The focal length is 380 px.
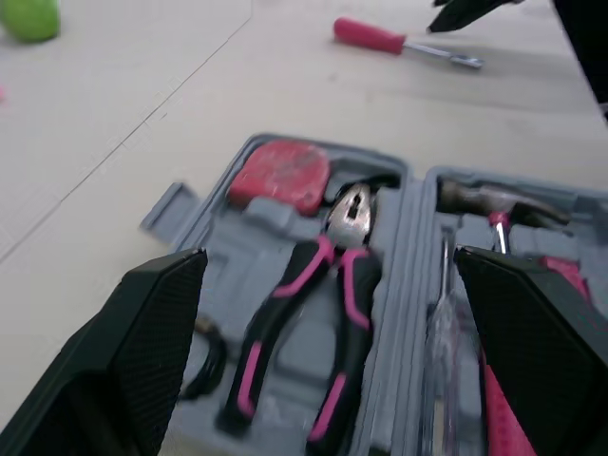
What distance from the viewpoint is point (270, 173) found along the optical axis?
0.252m

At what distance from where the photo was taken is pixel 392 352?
171 mm

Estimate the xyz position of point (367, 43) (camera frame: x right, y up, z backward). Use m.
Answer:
(0.070, 0.204, -0.411)

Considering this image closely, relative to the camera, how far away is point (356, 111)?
331 mm

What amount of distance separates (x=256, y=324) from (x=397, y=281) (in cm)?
7.6

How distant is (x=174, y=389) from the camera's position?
0.076m

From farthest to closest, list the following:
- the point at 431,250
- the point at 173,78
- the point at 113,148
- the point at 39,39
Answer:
the point at 39,39
the point at 173,78
the point at 113,148
the point at 431,250

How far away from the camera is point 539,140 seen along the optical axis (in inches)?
11.59

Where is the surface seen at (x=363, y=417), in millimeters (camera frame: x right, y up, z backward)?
(25, -79, -155)

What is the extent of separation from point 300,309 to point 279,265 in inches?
1.14

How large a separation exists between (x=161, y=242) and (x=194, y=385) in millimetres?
101

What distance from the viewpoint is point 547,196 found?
234mm

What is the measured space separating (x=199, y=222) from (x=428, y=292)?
0.135 m

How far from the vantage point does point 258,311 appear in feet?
0.618

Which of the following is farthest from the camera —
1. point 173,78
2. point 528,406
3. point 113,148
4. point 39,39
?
point 39,39

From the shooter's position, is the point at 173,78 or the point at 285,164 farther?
the point at 173,78

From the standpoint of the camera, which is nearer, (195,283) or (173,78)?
(195,283)

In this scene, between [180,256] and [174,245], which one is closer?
[180,256]

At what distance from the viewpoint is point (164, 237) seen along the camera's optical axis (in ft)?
0.759

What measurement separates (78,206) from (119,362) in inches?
9.93

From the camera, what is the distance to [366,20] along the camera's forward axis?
1.532ft

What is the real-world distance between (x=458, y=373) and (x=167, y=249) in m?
0.176

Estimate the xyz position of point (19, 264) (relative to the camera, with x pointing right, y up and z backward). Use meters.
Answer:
(-0.180, -0.023, -0.235)
